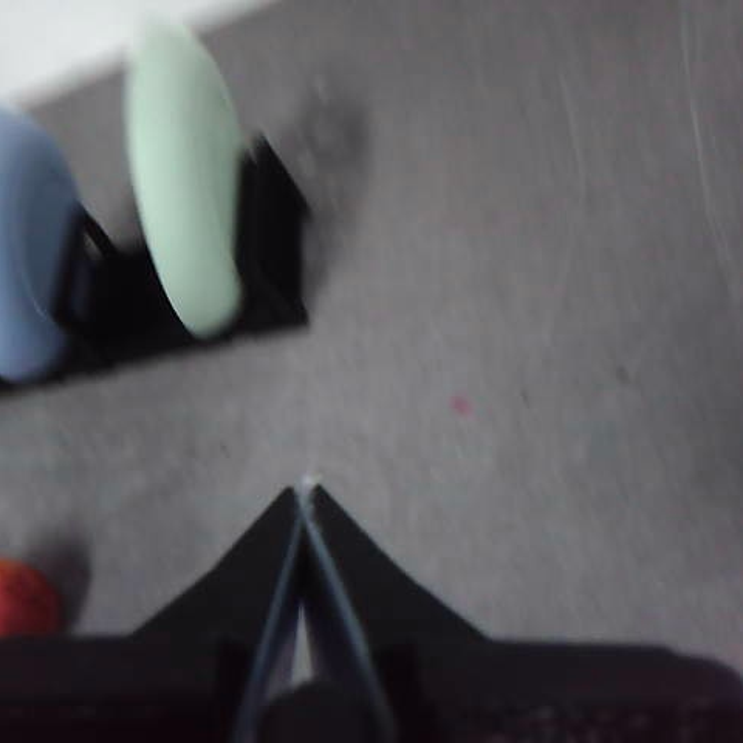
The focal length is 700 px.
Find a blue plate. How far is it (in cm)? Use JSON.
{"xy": [6, 202], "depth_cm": 42.4}
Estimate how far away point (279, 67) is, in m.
0.63
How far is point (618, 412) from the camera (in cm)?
37.3
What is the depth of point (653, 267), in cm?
40.0
